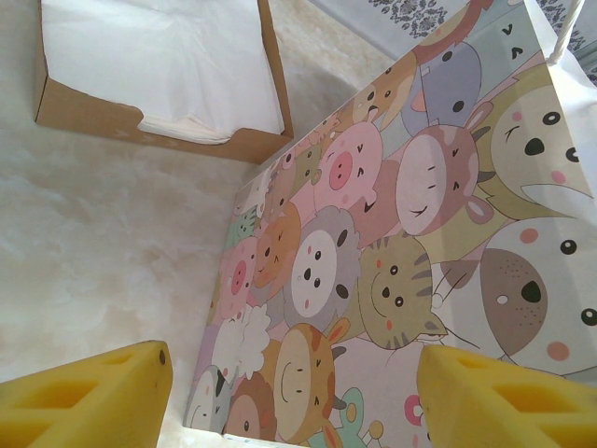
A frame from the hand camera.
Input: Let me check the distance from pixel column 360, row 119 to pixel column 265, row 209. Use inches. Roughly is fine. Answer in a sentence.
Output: A straight line from pixel column 360, row 119 to pixel column 265, row 209 would be 4 in long.
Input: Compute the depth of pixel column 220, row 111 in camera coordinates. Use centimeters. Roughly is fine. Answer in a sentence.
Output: Measured from the camera, pixel column 220, row 111 is 32 cm away.
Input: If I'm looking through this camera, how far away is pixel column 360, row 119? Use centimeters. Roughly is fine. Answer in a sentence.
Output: The estimated depth of pixel column 360, row 119 from the camera is 23 cm.
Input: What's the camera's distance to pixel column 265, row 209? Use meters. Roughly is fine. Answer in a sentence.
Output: From the lens, pixel column 265, row 209 is about 0.29 m away.
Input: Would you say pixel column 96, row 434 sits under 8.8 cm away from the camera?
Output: Yes.
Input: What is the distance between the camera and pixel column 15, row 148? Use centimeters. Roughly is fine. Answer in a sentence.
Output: From the lens, pixel column 15, row 148 is about 26 cm away.
